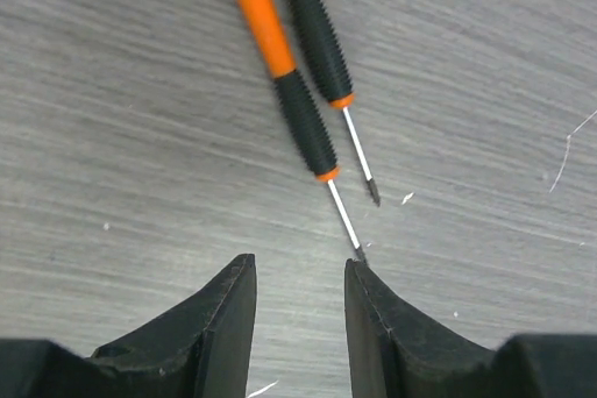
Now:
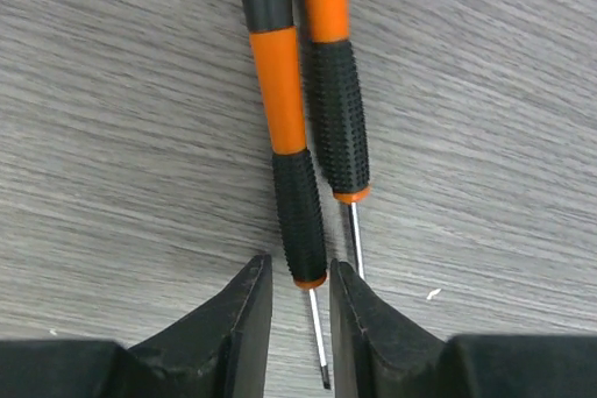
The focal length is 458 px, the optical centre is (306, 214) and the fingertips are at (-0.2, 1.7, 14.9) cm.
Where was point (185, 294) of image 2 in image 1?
[210, 193]
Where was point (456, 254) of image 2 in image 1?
[423, 162]
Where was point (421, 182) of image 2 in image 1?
[391, 99]
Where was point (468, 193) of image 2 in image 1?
[427, 109]
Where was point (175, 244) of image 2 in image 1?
[203, 149]
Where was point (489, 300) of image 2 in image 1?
[453, 205]
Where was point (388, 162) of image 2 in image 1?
[363, 82]
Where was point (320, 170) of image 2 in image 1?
[313, 88]
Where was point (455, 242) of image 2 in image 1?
[421, 152]
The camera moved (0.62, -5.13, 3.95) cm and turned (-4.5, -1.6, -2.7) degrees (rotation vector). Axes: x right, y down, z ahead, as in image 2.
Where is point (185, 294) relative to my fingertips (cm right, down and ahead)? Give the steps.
Match in image 1: (210, 193)
Lens distortion: small
Without the rotation = (210, 193) rotated by (4.5, 1.6, 2.7) degrees = (225, 153)
Disparity in y = 153 - 294 = -141 px
Pixels from centre = 153 - 214 = -61 px
Depth = (focal length * move down - pixels from centre * move ahead) / disparity = (458 * (-5.13) - (-61) * 3.95) / (-141) = (-2349.54 - (-240.95)) / (-141) = -2108.59 / (-141) = 15.0 cm
Right of the camera = (x - centre x) * depth / focal length = (185 - 306) * 15.0 / 458 = -4.0 cm
Down from the camera = (y - centre y) * depth / focal length = (294 - 214) * 15.0 / 458 = 2.6 cm
Offset = (right, down, depth) - fingertips = (-4.0, 2.6, 15.0) - (-0.2, 1.7, 14.9) = (-3.8, 0.9, 0.1) cm
Between the fingers? maybe
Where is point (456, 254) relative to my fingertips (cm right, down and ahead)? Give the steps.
Match in image 1: (423, 162)
Lens distortion: small
Without the rotation = (423, 162) rotated by (4.5, 1.6, 2.7) degrees = (441, 131)
Disparity in y = 131 - 254 = -123 px
Pixels from centre = 131 - 214 = -83 px
Depth = (focal length * move down - pixels from centre * move ahead) / disparity = (458 * (-5.13) - (-83) * 3.95) / (-123) = (-2349.54 - (-327.85)) / (-123) = -2021.69 / (-123) = 16.4 cm
Right of the camera = (x - centre x) * depth / focal length = (456 - 306) * 16.4 / 458 = 5.4 cm
Down from the camera = (y - centre y) * depth / focal length = (254 - 214) * 16.4 / 458 = 1.4 cm
Offset = (right, down, depth) - fingertips = (5.4, 1.4, 16.4) - (-0.2, 1.7, 14.9) = (5.6, -0.3, 1.5) cm
Between the fingers? no
